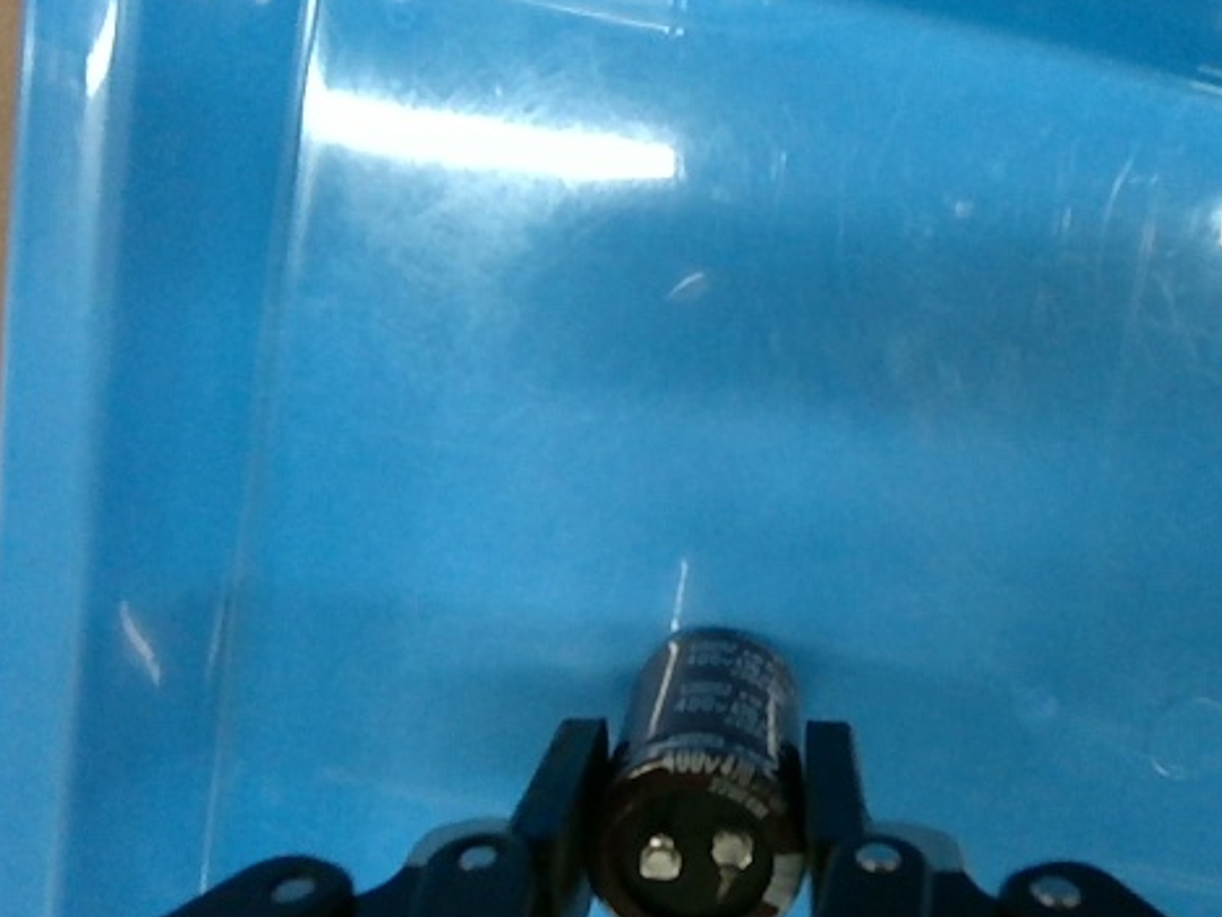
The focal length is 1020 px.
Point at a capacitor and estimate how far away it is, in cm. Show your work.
Position in the image: (698, 782)
Opposite edges: (613, 764), (802, 818)
Apparent size = √((802 − 613)² + (818 − 764)²) = 197 px
Physical size ≈ 2.7 cm
Distance from the camera = focal length × physical size / apparent size = 1020 × 2.7 / 197 = 14.0 cm
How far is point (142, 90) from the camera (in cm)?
13.3
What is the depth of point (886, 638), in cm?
17.9
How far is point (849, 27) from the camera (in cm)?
15.8
